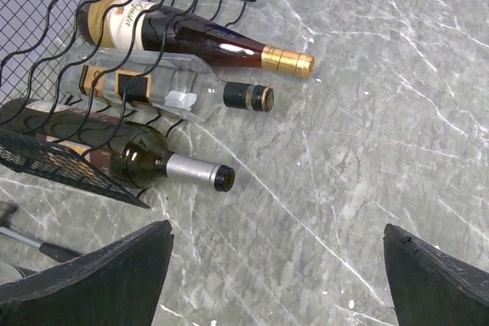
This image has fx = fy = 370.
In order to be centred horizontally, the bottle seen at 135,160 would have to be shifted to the right.
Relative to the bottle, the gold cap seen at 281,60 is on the right in the image.
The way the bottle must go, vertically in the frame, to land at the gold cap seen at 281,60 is up.
